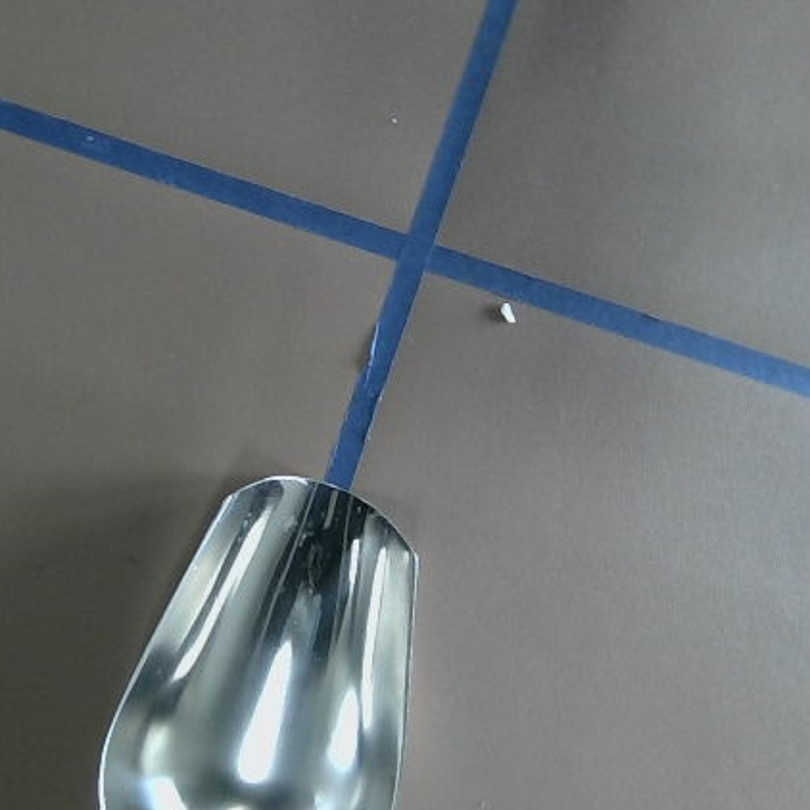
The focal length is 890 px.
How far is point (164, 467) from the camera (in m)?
0.325
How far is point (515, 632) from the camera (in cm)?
33.1
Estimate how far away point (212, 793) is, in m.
0.305
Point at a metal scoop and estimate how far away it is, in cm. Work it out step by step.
Pixel: (254, 743)
Edges: (130, 683), (403, 722)
Size in the image = sqrt((403 - 130)**2 + (722 - 683)**2) = 276 px
Physical size ~ 9.7 cm
Distance from the camera = focal length * physical size / size in the image = 890 * 9.7 / 276 = 31.3 cm
